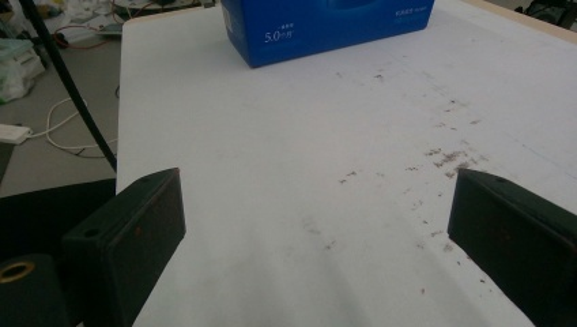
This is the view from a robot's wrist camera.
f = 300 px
| deeper of the spot at (506, 91) and the spot at (218, 33) | the spot at (218, 33) |
| camera depth of the table at (285, 190) | 21.4 centimeters |
| less depth (the spot at (550, 195) vs the spot at (330, 293)) | the spot at (330, 293) |
| the spot at (154, 300) depth value | 16.7 centimeters |
| the spot at (51, 179) distance to camera | 117.9 centimeters |
| depth reading for the spot at (146, 158) | 24.8 centimeters |
| real distance the table at (285, 190) to the spot at (154, 300) | 10.5 centimeters |
